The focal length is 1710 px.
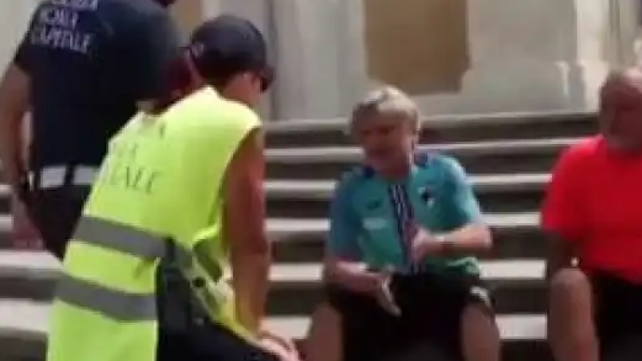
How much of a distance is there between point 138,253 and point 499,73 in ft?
19.1

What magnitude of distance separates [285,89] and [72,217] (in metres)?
5.80

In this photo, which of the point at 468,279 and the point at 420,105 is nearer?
the point at 468,279

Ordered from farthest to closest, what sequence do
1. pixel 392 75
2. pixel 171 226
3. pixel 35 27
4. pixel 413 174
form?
pixel 392 75
pixel 413 174
pixel 35 27
pixel 171 226

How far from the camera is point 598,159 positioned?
4.80 meters

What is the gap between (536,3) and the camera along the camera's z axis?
28.9ft

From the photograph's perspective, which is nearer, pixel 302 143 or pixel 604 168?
pixel 604 168

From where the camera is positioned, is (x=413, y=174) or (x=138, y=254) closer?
(x=138, y=254)

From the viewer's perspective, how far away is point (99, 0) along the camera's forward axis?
3.94 metres

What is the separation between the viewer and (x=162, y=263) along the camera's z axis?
127 inches

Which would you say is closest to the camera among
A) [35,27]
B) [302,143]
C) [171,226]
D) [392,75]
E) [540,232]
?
[171,226]

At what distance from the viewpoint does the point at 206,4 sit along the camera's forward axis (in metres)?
9.98

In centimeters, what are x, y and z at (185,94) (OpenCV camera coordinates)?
(-27, -17, 337)

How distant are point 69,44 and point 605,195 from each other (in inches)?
64.0

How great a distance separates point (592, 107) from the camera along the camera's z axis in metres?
8.71

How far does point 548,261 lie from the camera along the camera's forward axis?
4788 mm

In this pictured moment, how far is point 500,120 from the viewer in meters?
7.46

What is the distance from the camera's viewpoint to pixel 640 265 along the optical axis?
15.5 feet

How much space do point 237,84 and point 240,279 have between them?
385mm

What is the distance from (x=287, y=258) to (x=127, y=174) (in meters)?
3.01

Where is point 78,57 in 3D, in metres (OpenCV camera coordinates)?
(-0.56, -0.28, 3.97)

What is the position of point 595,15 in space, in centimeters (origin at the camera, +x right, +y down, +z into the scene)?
(144, -87, 893)

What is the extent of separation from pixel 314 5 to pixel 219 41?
20.9ft
